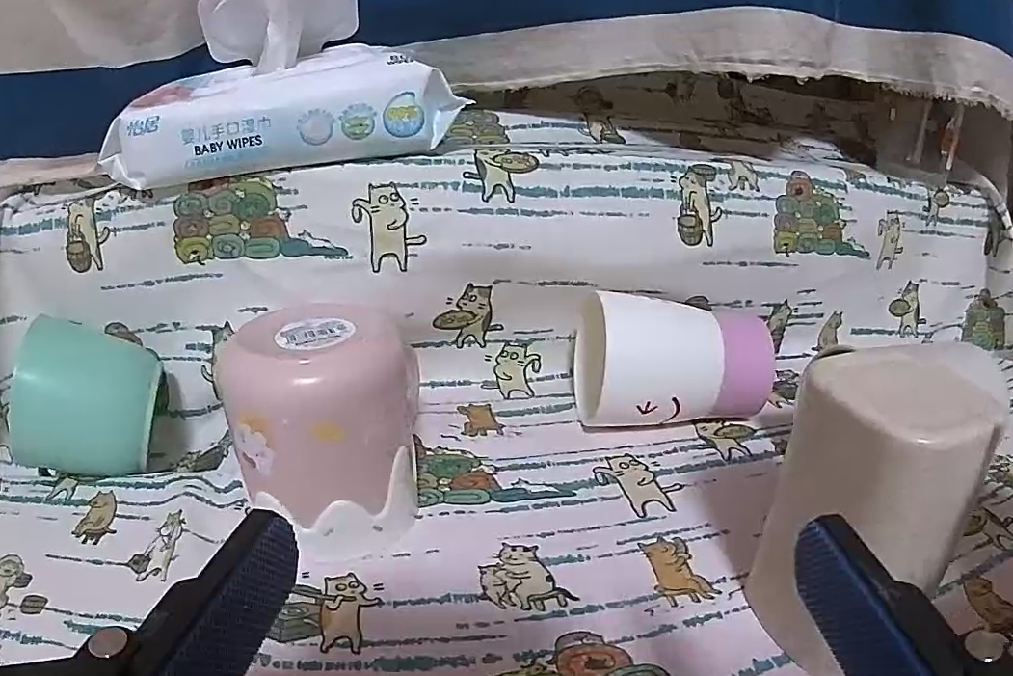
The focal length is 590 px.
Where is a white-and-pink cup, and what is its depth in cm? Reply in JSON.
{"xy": [664, 369], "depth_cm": 31.3}
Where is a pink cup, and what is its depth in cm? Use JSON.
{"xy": [322, 424], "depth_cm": 21.0}
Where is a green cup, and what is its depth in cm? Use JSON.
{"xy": [77, 409], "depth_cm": 25.1}
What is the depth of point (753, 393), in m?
0.330
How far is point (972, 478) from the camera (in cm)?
14.7
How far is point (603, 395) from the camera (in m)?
0.309
